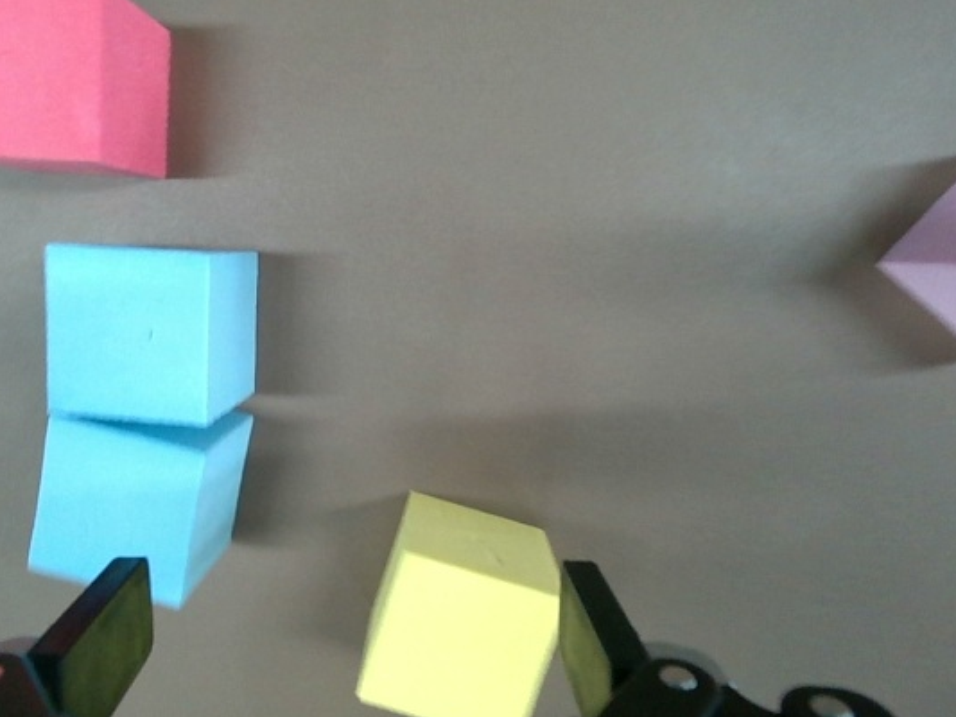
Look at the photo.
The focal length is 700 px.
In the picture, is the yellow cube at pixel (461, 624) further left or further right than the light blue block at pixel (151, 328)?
right
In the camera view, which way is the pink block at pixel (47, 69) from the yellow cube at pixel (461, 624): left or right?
left
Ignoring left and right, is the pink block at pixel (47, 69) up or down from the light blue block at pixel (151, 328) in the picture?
up
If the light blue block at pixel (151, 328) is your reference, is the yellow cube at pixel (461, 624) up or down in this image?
down
